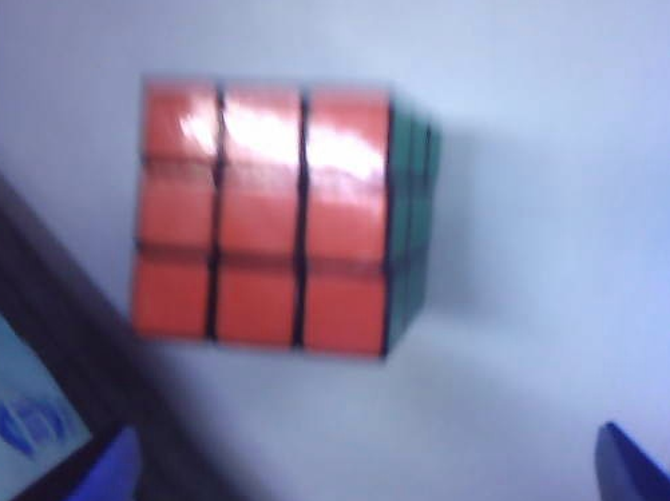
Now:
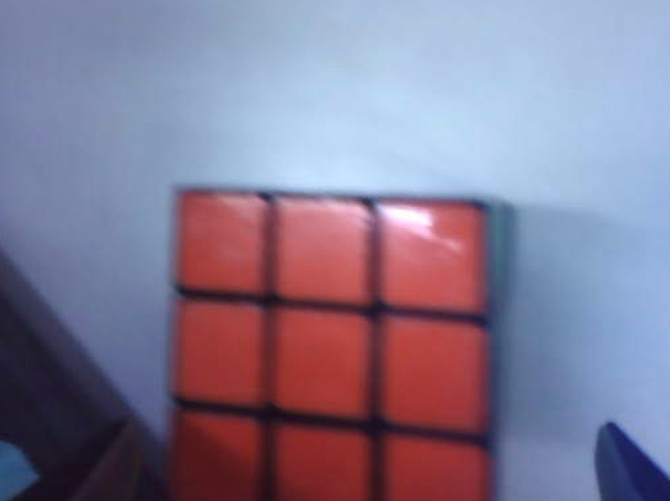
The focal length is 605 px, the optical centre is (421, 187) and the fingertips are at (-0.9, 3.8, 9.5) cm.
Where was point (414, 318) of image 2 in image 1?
[336, 179]
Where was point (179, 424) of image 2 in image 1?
[139, 266]
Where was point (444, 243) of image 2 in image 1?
[362, 121]
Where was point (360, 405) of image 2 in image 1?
[288, 246]
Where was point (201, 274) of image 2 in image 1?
[162, 144]
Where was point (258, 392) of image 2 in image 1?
[205, 238]
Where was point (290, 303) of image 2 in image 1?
[235, 168]
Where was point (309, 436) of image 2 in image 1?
[246, 274]
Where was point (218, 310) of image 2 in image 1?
[175, 173]
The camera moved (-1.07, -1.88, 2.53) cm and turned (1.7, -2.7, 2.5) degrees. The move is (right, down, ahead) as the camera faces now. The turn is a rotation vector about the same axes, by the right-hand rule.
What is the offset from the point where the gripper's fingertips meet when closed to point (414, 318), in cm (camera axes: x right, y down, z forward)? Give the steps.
Match in image 1: (336, 179)
Lens distortion: small
With the camera's turn undone = (336, 179) rotated by (-1.7, 2.7, -2.5) degrees = (365, 200)
Parallax in y = 200 - 318 = -118 px
Pixels from centre = 200 - 187 = 13 px
Depth = (focal length · move down - pixels from centre · move ahead) / parallax = (605 · (-1.88) - 13 · 2.53) / (-118) = (-1137.4 - 32.89) / (-118) = -1170.29 / (-118) = 9.9 cm
Right of the camera = (x - centre x) · depth / focal length = (414 - 421) · 9.9 / 605 = -0.1 cm
Down from the camera = (y - centre y) · depth / focal length = (318 - 187) · 9.9 / 605 = 2.1 cm
From the fingertips = (right, down, depth) - fingertips = (-0.1, 2.1, 9.9) - (-0.9, 3.8, 9.5) = (0.8, -1.7, 0.4) cm
Would closing now pinch that exact spot? maybe
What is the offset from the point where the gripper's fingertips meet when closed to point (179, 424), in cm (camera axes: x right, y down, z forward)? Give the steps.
Match in image 1: (139, 266)
Lens distortion: small
With the camera's turn undone = (139, 266) rotated by (-1.7, 2.7, -2.5) degrees = (176, 294)
Parallax in y = 294 - 424 = -130 px
Pixels from centre = 294 - 187 = 107 px
Depth = (focal length · move down - pixels from centre · move ahead) / parallax = (605 · (-1.88) - 107 · 2.53) / (-130) = (-1137.4 - 270.71) / (-130) = -1408.11 / (-130) = 10.8 cm
Right of the camera = (x - centre x) · depth / focal length = (179 - 421) · 10.8 / 605 = -4.3 cm
Down from the camera = (y - centre y) · depth / focal length = (424 - 187) · 10.8 / 605 = 4.2 cm
From the fingertips = (right, down, depth) - fingertips = (-4.3, 4.2, 10.8) - (-0.9, 3.8, 9.5) = (-3.4, 0.4, 1.3) cm
Would closing now pinch that exact spot? maybe
